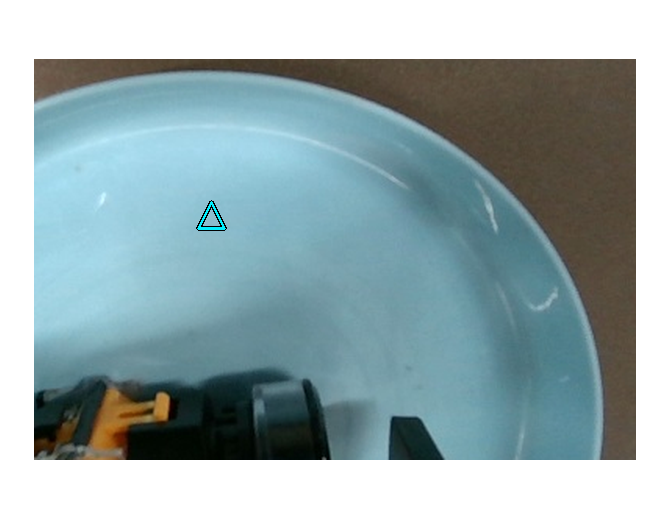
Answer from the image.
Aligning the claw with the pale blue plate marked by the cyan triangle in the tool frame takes 0.002 m to the right and 0.066 m up.
